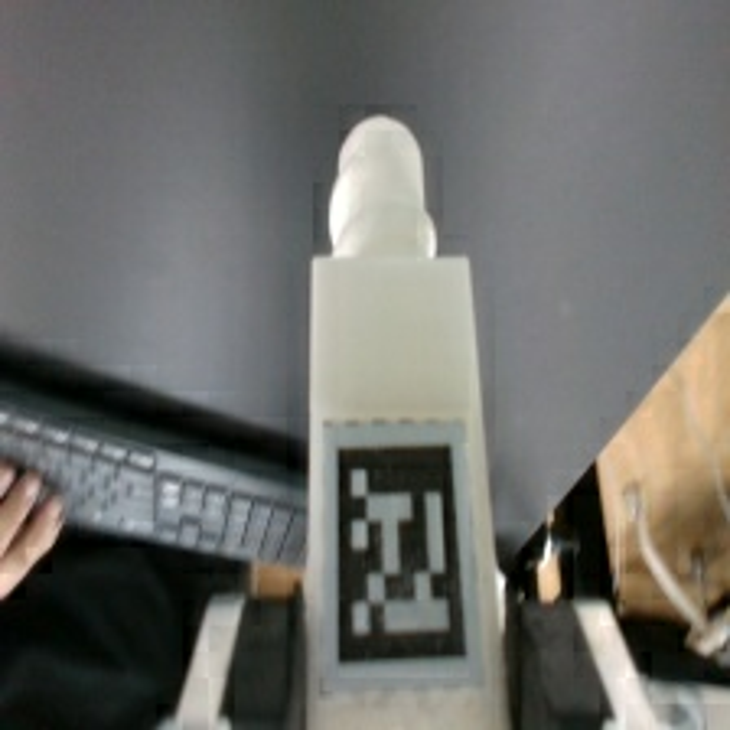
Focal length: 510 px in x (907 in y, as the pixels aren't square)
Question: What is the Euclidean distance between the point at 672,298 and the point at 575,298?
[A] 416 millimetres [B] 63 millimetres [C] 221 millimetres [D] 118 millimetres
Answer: B

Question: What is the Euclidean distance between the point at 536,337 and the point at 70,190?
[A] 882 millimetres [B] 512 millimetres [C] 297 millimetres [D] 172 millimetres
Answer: C

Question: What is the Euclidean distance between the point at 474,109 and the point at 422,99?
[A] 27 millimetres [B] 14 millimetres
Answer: A

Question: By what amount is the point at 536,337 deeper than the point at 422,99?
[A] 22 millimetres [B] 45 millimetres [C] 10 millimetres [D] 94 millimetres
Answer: D

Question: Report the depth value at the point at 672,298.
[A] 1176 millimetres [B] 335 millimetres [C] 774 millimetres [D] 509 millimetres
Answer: B

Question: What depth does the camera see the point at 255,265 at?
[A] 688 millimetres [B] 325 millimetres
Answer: B

